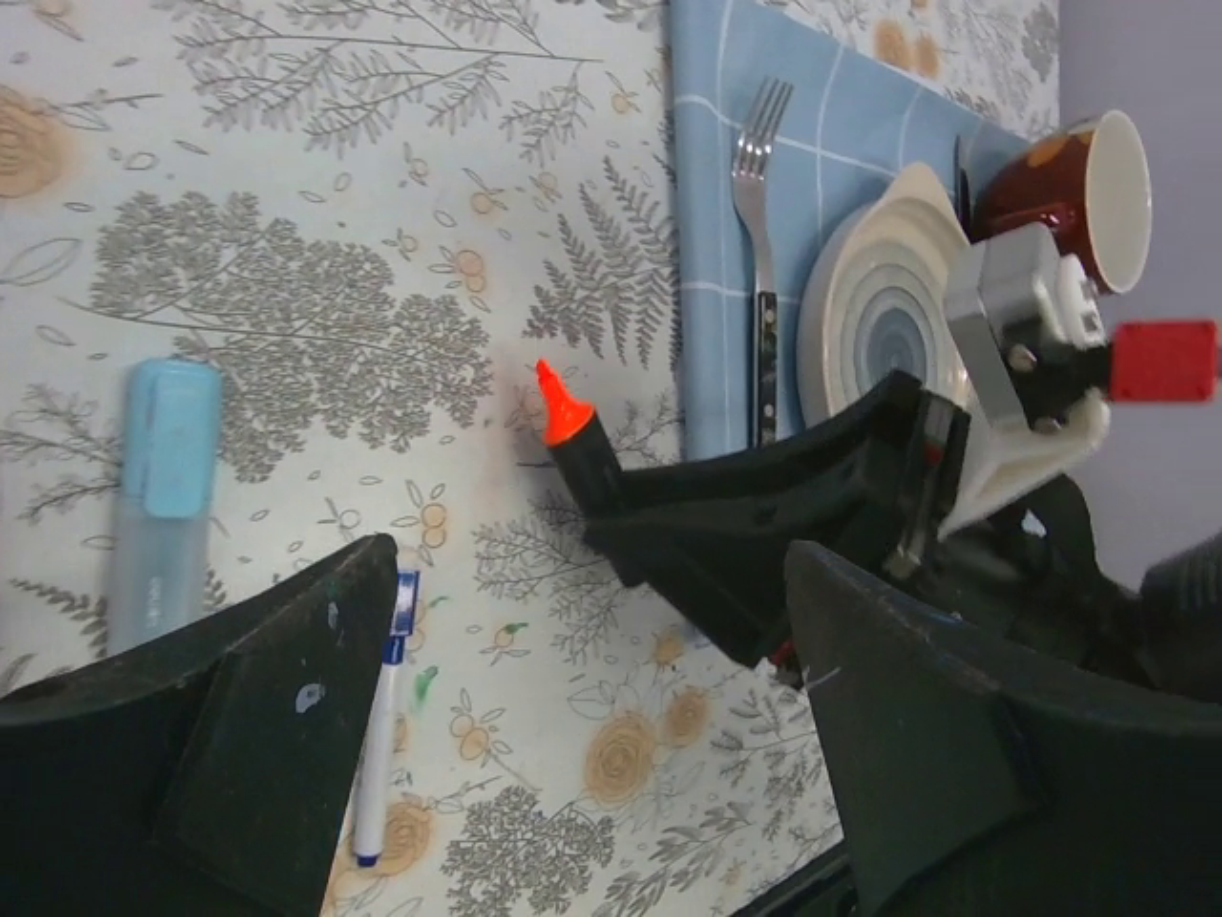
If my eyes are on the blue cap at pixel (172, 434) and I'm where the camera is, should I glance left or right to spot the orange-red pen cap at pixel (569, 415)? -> right
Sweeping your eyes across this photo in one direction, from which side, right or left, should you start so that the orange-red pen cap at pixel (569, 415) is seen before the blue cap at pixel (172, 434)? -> right
